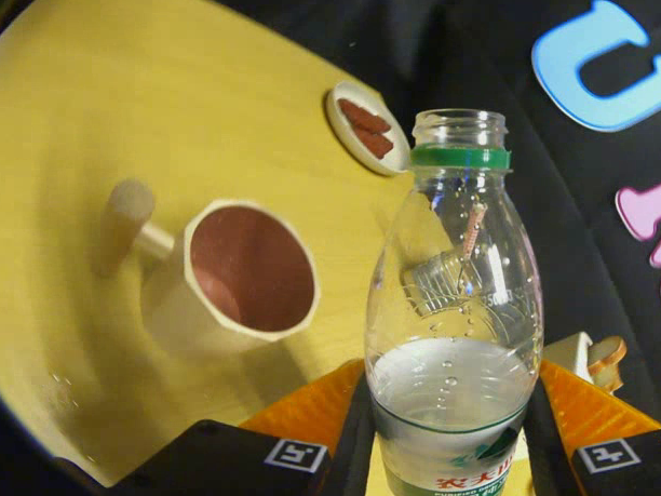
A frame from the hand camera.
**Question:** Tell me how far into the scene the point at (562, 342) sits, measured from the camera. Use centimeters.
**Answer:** Approx. 39.3 cm

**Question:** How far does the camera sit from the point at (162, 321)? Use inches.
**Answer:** Approx. 9.2 in

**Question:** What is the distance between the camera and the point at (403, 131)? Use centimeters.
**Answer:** Approx. 76.0 cm

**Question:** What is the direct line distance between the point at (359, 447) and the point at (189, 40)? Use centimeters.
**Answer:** Approx. 60.0 cm

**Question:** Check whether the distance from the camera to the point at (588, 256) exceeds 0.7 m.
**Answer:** Nope

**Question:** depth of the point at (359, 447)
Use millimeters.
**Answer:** Approx. 91 mm

